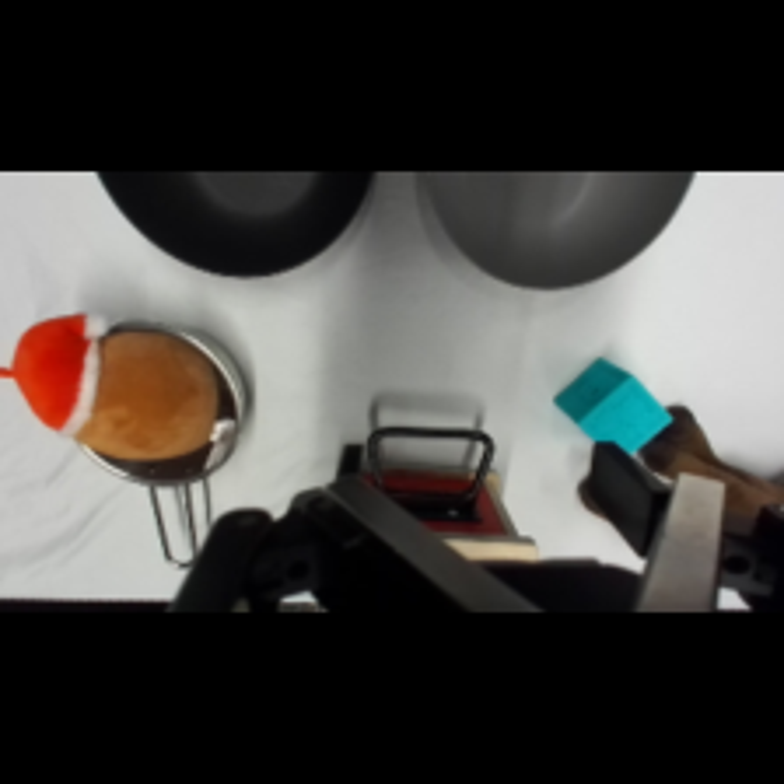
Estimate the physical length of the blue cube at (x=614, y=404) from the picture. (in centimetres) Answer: 7.8 cm
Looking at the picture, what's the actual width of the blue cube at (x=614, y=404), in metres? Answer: 0.053 m
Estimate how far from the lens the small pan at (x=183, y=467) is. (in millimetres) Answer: 346 mm
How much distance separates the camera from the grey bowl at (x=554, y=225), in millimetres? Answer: 333 mm
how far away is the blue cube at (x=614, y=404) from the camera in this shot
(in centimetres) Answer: 33.2 cm
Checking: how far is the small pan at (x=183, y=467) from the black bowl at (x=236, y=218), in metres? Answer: 0.202 m
